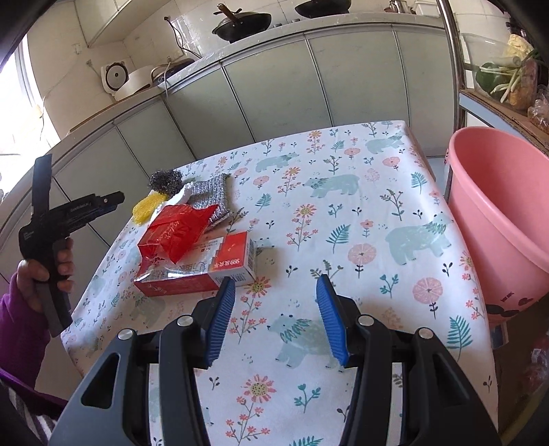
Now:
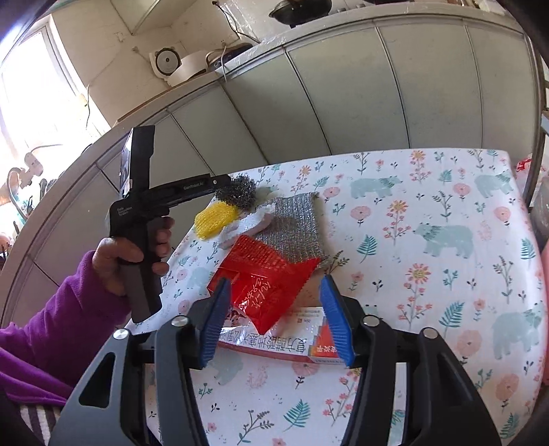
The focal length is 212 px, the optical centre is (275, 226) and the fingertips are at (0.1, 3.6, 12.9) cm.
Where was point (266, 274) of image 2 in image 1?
[177, 217]
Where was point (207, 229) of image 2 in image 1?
[142, 214]
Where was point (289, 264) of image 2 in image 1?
[194, 209]
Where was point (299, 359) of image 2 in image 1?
[204, 284]
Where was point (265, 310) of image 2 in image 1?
[174, 243]
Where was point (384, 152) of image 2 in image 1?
[286, 137]
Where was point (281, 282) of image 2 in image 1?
[188, 222]
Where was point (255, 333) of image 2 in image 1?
[170, 267]
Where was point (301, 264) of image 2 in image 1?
[204, 209]
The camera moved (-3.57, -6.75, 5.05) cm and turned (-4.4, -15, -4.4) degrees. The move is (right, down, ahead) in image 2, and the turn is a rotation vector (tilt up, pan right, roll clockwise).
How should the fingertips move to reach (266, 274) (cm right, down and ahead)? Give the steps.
Same point in image 1: (177, 217)
Lens distortion: small
With the camera's turn undone = (177, 217) rotated by (4.4, 15, 4.4) degrees = (239, 197)
Disparity in y = 197 - 274 = -77 px
Pixels from centre = 197 - 226 = -29 px
Depth = (focal length * move down - pixels from centre * move ahead) / disparity = (212 * (-6.75) - (-29) * 5.05) / (-77) = (-1431 - (-146.45)) / (-77) = -1284.55 / (-77) = 16.7 cm
Right of the camera = (x - centre x) * depth / focal length = (266 - 275) * 16.7 / 212 = -0.7 cm
Down from the camera = (y - centre y) * depth / focal length = (274 - 226) * 16.7 / 212 = 3.8 cm
From the fingertips = (right, down, depth) - fingertips = (-0.7, 3.8, 16.7) - (0.1, 3.6, 12.9) = (-0.8, 0.2, 3.8) cm
Between the fingers? no
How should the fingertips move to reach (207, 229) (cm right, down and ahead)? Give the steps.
Same point in image 1: (142, 214)
Lens distortion: too large to triangulate
Depth ≈ 32.2 cm
Right of the camera ≈ -10.8 cm
Down from the camera ≈ 0.4 cm
From the fingertips = (right, down, depth) - fingertips = (-10.8, 0.4, 32.2) - (0.1, 3.6, 12.9) = (-10.9, -3.2, 19.3) cm
Between the fingers? no
